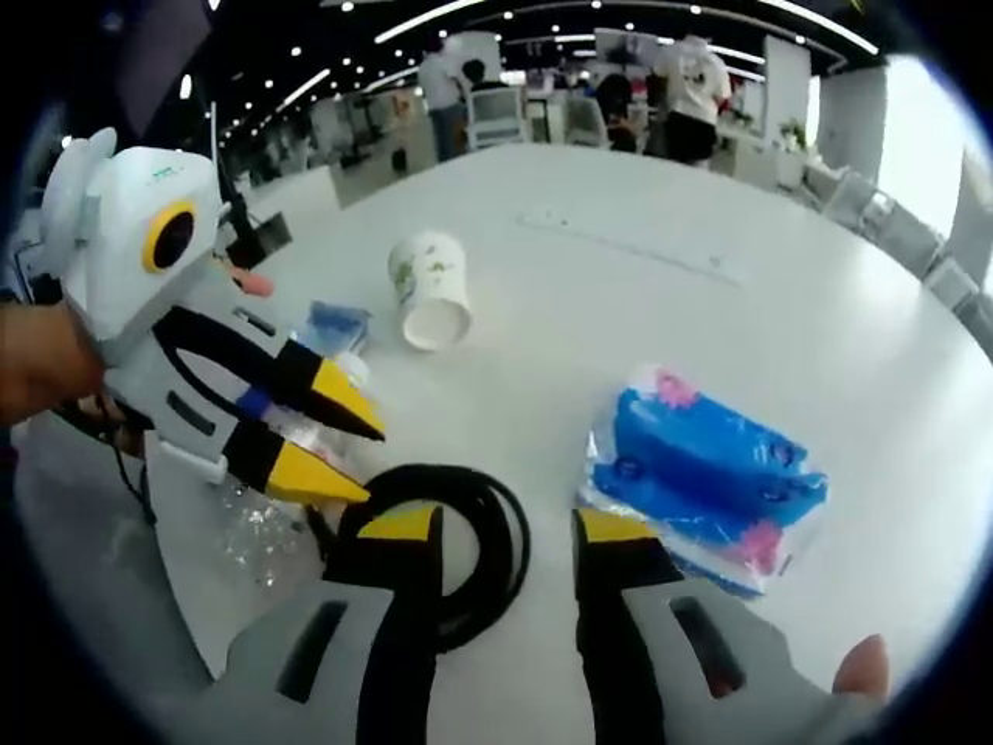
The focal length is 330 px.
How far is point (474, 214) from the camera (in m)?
0.460
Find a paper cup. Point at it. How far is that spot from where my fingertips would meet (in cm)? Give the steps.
Where the fingertips would meet: pixel (530, 500), depth: about 12.8 cm
Paper cup: pixel (435, 287), depth: about 23.1 cm
Ahead = object depth - fingertip depth = 23.1 - 12.8 = 10.3 cm
Right of the fingertips: about -6.1 cm
Down from the fingertips: about -11.2 cm
Total distance = sqrt(ahead^2 + right^2 + down^2) = sqrt(10.3^2 + (-6.1)^2 + (-11.2)^2) = 16.4 cm
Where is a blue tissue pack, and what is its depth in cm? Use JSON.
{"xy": [706, 474], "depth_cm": 13.5}
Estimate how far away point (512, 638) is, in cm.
11.8
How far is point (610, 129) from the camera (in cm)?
181.0
